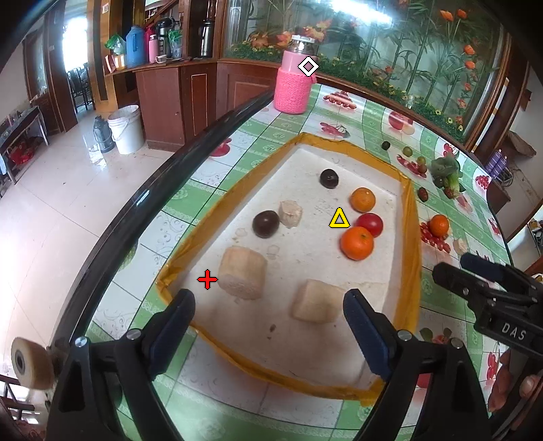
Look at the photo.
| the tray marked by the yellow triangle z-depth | 23.9 cm |
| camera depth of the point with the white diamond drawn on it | 31.4 cm |
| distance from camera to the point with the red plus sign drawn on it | 17.3 cm |
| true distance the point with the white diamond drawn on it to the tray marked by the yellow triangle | 32.6 cm |
